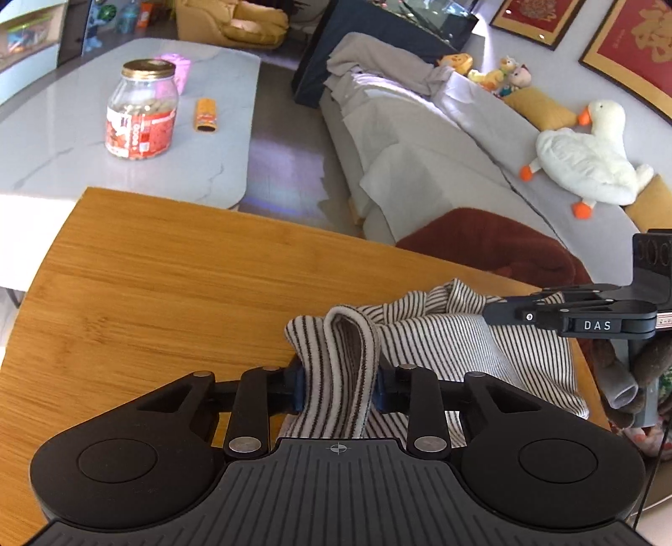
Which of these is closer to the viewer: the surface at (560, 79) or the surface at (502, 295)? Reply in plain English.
The nearer to the camera, of the surface at (560, 79) and the surface at (502, 295), is the surface at (502, 295).

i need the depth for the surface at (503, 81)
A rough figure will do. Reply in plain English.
Measured from the camera, the surface at (503, 81) is 55in away.

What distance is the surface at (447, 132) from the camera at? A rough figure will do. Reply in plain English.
The distance between the camera and the surface at (447, 132) comes out to 44in.

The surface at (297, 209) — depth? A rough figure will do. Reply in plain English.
Measured from the camera, the surface at (297, 209) is 45in away.

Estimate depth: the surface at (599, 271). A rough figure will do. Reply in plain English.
Measured from the camera, the surface at (599, 271) is 31in away.

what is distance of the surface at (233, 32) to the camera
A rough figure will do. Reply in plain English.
The distance between the lens and the surface at (233, 32) is 53in.

